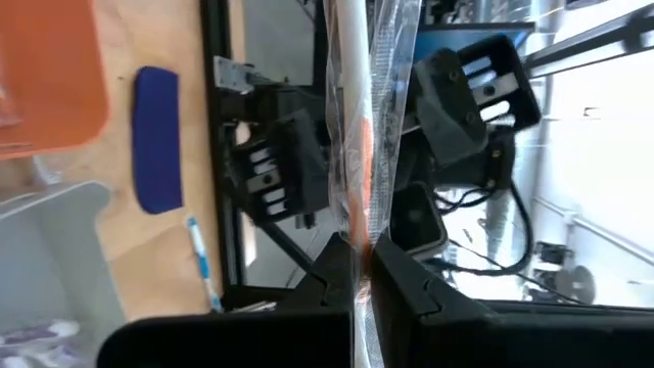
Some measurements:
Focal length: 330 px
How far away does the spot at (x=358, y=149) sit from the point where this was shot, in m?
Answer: ~0.102 meters
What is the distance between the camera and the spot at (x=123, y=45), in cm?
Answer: ~37.7 centimeters
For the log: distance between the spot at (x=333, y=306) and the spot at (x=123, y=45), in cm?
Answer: ~43.7 centimeters
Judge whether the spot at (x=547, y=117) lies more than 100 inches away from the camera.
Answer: yep
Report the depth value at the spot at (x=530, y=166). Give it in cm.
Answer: ~394.3 centimeters
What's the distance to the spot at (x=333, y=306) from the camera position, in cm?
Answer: ~6.1 centimeters
